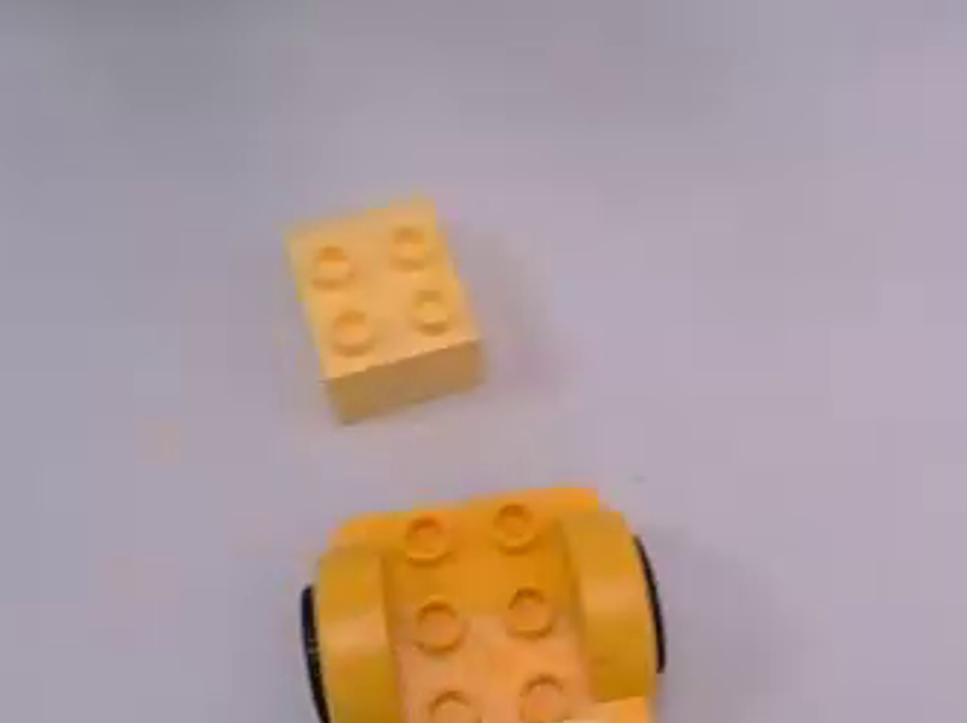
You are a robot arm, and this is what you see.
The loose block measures 3.2 centimetres across.
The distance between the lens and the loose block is 22.5 centimetres.
